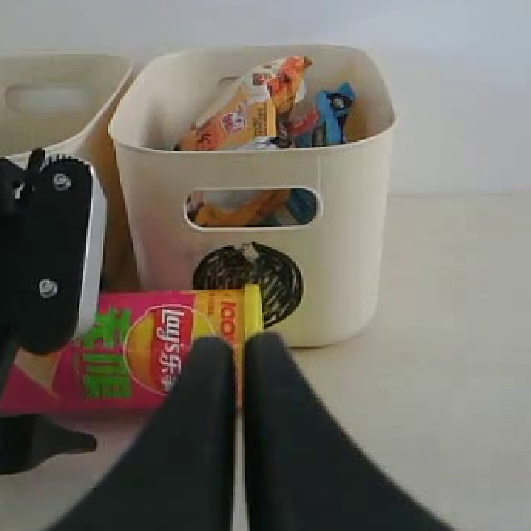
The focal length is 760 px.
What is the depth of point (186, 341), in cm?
39.4
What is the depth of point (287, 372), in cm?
10.2
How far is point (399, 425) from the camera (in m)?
0.422
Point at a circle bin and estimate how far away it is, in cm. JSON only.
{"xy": [315, 269], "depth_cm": 45.9}
